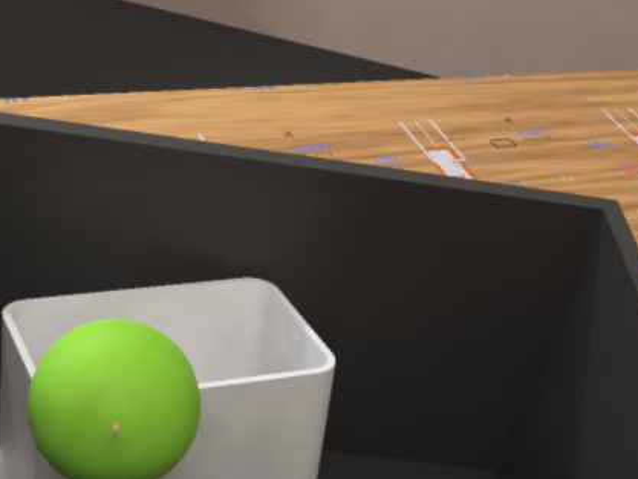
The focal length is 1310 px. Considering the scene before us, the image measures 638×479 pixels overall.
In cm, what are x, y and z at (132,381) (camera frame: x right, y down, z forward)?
(-8.1, 6.2, 56.4)

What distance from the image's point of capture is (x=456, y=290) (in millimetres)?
791

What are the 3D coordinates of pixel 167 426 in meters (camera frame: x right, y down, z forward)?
(-0.066, 0.082, 0.570)

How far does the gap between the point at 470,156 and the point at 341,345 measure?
456 millimetres

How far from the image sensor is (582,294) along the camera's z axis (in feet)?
2.544

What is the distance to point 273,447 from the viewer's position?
0.694 metres

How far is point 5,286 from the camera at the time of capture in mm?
767

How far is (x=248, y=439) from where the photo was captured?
2.244 ft

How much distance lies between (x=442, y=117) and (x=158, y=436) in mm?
761

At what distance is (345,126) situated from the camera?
1.222m

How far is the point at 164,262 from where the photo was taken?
2.507 feet

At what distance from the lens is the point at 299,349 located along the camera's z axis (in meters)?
0.731
